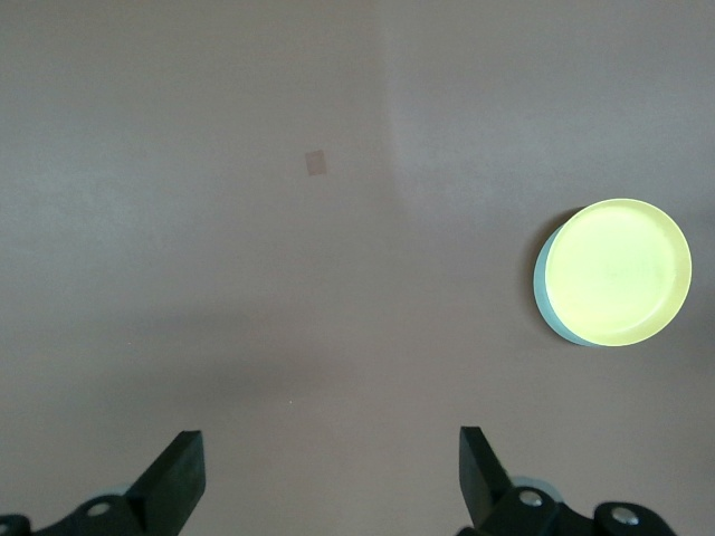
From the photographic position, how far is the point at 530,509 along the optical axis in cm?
9.9

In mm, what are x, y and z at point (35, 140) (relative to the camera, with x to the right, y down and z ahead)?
(-417, -170, 549)

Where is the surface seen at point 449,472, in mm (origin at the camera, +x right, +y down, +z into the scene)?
(123, 278, 599)

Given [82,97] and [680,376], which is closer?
[82,97]

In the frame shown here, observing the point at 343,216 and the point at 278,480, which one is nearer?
the point at 343,216

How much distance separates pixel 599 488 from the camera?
603mm

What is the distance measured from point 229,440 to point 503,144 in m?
0.538

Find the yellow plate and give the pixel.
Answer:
(619, 271)

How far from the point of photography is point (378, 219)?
563mm

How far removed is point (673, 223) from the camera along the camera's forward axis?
0.531 meters

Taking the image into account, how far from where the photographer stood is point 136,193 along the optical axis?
55.7cm

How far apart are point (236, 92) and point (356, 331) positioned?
34.4 centimetres

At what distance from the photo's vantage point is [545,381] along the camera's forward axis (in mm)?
588

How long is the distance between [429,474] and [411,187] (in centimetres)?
39.4

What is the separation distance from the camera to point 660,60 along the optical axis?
0.546 meters

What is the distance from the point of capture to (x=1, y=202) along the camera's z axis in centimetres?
55.6

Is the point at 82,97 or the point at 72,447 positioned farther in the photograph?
the point at 72,447

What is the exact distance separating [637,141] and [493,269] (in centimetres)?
24.8
